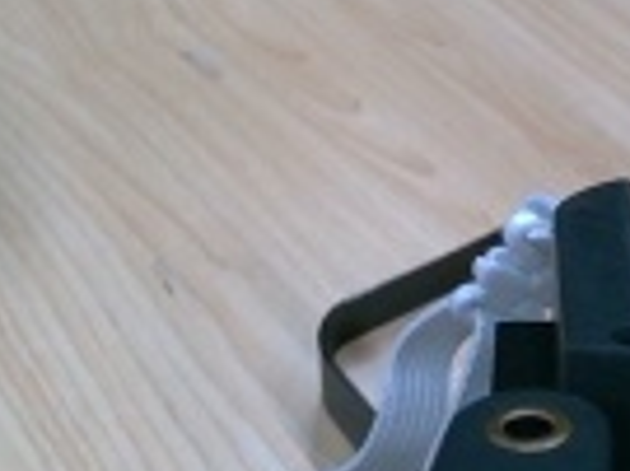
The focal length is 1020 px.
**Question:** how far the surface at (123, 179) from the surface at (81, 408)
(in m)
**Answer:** about 0.105 metres

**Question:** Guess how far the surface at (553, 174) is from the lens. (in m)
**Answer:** about 0.420 metres

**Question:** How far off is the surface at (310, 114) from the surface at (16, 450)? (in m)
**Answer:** about 0.184 metres

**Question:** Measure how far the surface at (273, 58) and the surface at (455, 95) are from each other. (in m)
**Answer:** about 0.083 metres

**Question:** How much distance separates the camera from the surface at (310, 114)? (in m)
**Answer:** about 0.446 metres

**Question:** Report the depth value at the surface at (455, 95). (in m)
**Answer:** about 0.456 metres

